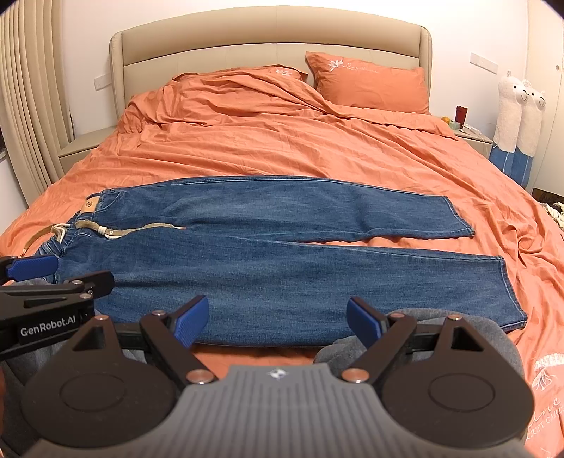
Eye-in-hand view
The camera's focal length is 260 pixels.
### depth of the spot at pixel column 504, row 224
Approx. 48.1 centimeters.

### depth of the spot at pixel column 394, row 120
Approx. 101.7 centimeters.

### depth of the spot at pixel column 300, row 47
Approx. 117.6 centimeters.

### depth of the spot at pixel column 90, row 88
Approx. 126.0 centimeters.

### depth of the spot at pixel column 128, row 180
Approx. 62.3 centimeters.

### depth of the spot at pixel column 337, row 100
Approx. 113.4 centimeters.

